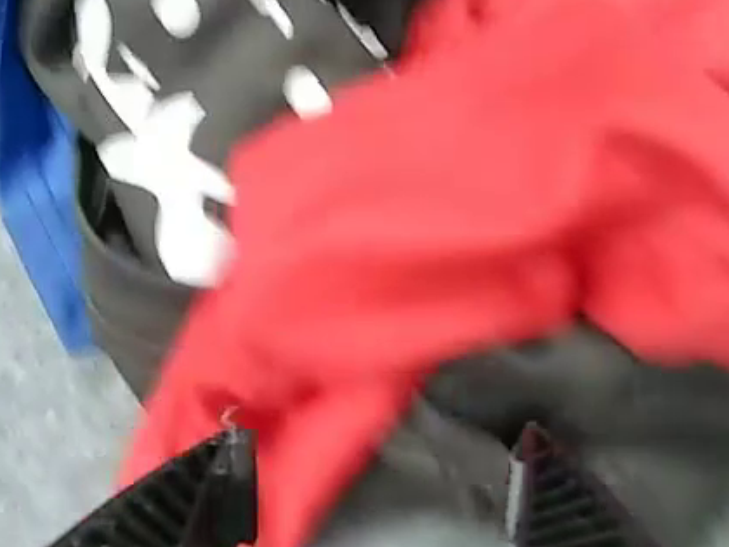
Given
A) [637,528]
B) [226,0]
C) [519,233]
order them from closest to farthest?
1. [637,528]
2. [519,233]
3. [226,0]

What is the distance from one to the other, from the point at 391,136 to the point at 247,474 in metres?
0.098

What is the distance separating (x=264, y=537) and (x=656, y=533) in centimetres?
9.7

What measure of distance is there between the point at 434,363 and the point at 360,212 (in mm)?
43

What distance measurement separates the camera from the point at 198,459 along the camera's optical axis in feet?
0.390

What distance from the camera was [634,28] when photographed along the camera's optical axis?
18.7cm

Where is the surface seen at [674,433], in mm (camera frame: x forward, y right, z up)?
(209, 78, -41)

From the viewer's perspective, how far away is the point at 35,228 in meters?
0.244

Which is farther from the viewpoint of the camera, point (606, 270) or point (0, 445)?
point (0, 445)

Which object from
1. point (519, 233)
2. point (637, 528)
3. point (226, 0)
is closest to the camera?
point (637, 528)

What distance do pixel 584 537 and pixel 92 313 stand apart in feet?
0.525

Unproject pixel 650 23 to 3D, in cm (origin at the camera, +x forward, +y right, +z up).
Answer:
(20.6, 6.9, 6.1)

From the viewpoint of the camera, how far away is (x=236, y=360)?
192mm

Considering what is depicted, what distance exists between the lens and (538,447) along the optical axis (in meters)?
0.126

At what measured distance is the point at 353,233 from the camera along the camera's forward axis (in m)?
0.182

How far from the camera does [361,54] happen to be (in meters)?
0.220

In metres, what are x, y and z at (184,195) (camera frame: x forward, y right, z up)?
(0.210, -0.048, 0.021)

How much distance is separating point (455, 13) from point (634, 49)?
6.9 cm

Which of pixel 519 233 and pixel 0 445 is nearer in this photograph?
pixel 519 233

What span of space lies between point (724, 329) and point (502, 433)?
0.190 ft

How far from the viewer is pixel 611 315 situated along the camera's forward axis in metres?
0.191

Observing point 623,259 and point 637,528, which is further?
point 623,259

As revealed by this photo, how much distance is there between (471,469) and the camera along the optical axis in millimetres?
189
